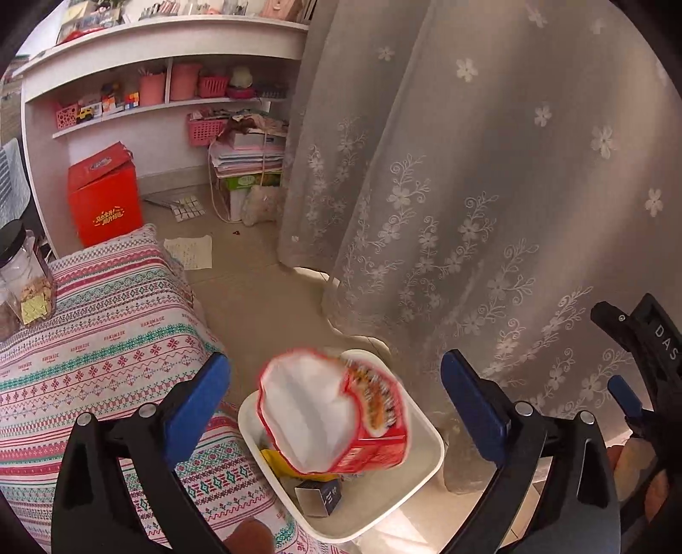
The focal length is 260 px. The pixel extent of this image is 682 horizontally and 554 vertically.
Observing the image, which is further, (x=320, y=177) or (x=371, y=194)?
(x=320, y=177)

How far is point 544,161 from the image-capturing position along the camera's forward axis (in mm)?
227

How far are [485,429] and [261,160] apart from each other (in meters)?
0.896

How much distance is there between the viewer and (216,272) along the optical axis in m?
0.752

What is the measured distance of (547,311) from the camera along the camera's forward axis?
0.858 ft

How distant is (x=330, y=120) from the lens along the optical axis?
1.671 ft

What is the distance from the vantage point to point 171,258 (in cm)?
51.3

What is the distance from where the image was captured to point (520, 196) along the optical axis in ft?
0.925

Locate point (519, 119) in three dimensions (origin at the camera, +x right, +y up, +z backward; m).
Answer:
(0.273, 0.243, -0.262)

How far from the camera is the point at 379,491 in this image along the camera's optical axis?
0.387 metres

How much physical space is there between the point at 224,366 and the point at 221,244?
836mm

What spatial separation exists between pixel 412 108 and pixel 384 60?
20.4 centimetres

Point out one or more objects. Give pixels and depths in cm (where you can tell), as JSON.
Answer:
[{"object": "tabletop", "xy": [93, 324]}, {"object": "noodle cup", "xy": [337, 417]}, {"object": "bin", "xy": [425, 464], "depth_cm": 29.3}]

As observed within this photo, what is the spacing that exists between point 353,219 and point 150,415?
485mm

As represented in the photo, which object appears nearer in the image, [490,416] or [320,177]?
[490,416]

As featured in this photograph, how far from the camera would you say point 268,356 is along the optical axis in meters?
0.615

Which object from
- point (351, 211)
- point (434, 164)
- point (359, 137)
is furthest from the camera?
point (351, 211)

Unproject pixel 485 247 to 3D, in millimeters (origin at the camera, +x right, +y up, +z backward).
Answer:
(239, 56, -370)
